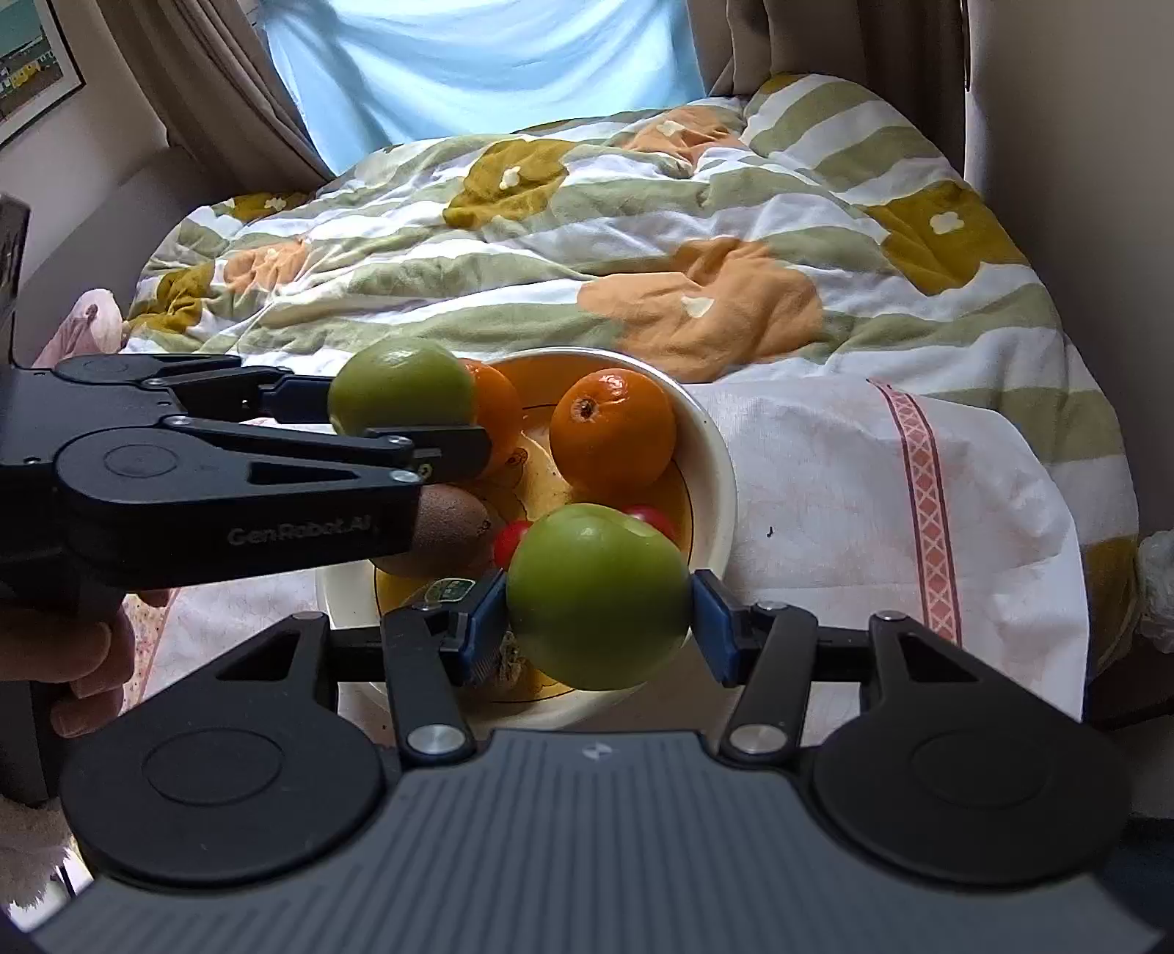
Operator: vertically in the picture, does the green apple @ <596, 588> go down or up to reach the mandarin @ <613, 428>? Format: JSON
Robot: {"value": "up"}
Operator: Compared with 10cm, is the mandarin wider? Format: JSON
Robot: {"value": false}
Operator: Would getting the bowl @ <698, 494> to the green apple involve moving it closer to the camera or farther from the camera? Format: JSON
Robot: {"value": "closer"}
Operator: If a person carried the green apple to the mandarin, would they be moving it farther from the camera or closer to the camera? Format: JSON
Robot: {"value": "farther"}
